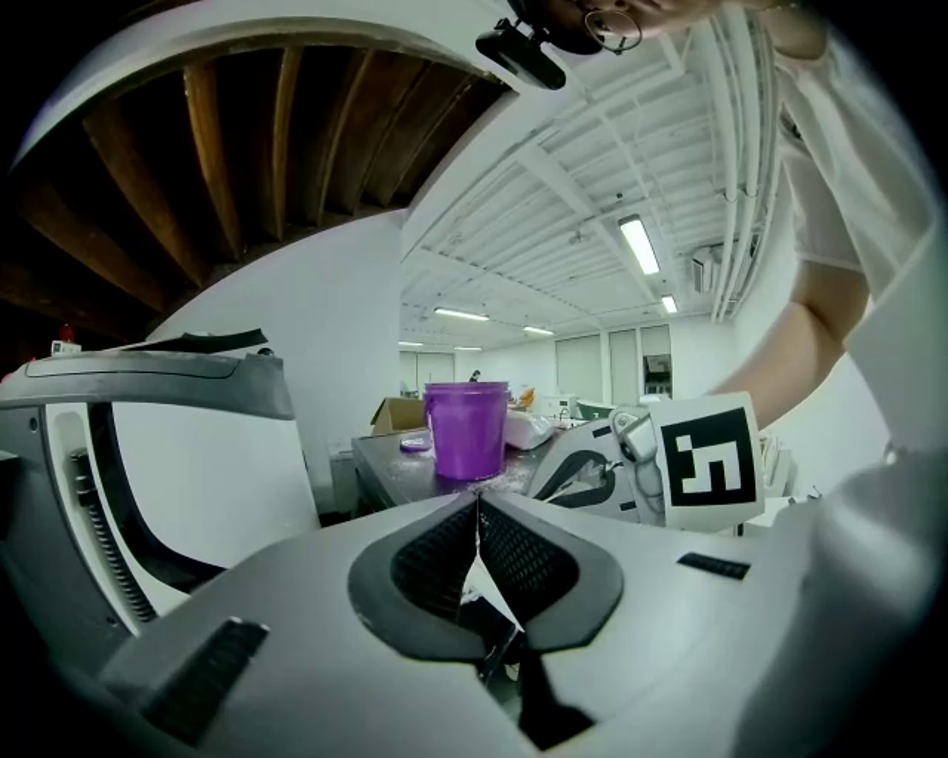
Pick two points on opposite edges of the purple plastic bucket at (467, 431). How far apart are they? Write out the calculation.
Real size ~ 12.3 cm
Edges: (433, 434), (504, 429)
Size in pixels = sqrt((504 - 433)**2 + (434 - 429)**2) = 71 px
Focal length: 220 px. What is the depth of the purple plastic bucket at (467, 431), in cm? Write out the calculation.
Depth = focal length * real size / size in pixels = 220 * 12.3 / 71 = 38.1 cm
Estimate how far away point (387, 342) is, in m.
1.779
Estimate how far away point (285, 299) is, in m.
1.141
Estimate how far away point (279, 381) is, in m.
0.350
